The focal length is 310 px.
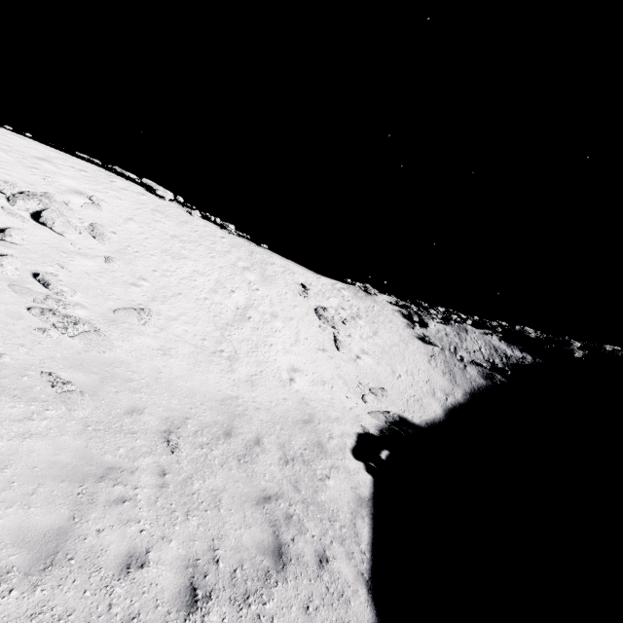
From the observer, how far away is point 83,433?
7.04 metres

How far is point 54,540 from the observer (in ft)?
15.3

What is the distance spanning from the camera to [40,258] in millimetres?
12250

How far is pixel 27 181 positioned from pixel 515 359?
41.4 metres

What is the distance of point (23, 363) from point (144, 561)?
5811 millimetres

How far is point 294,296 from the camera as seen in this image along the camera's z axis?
2820cm

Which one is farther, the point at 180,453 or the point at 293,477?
the point at 293,477

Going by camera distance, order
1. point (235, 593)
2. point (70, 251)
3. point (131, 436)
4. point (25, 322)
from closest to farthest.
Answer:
point (235, 593), point (131, 436), point (25, 322), point (70, 251)

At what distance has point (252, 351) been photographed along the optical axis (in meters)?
17.5

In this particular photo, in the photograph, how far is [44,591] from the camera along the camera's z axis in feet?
13.3

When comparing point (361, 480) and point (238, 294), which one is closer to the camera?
point (361, 480)

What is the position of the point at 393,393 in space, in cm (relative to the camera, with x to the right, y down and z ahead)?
(591, 591, 2239)

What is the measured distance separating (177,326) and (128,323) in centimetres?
255

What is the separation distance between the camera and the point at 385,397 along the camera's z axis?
70.3ft

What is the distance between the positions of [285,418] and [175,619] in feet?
28.7

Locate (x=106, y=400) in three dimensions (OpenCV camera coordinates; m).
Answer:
(-5.48, 2.38, 8.34)

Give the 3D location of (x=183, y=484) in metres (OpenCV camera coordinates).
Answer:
(-3.01, 4.06, 7.32)

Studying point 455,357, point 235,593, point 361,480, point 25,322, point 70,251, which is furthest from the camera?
point 455,357

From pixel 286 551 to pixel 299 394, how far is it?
921 cm

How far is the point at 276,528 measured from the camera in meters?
7.47

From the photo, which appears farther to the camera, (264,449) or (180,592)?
(264,449)

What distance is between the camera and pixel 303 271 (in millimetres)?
35031

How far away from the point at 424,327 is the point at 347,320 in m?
11.8
